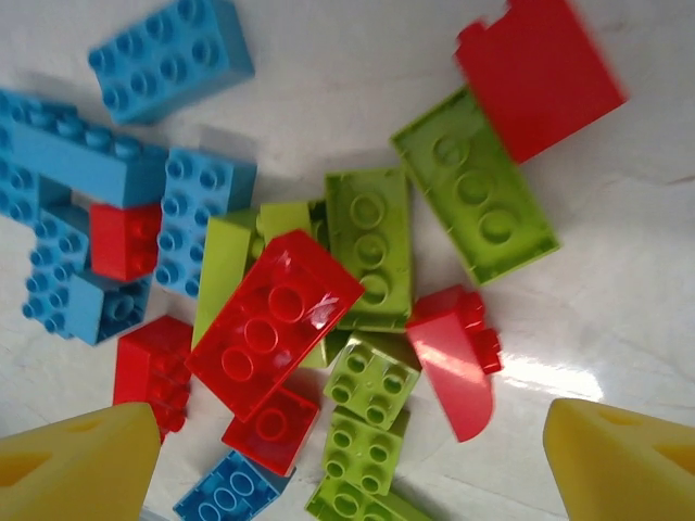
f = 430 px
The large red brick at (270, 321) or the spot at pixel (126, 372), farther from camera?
The spot at pixel (126, 372)
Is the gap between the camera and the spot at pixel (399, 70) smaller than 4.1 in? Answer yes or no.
No
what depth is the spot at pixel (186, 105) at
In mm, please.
~190 mm
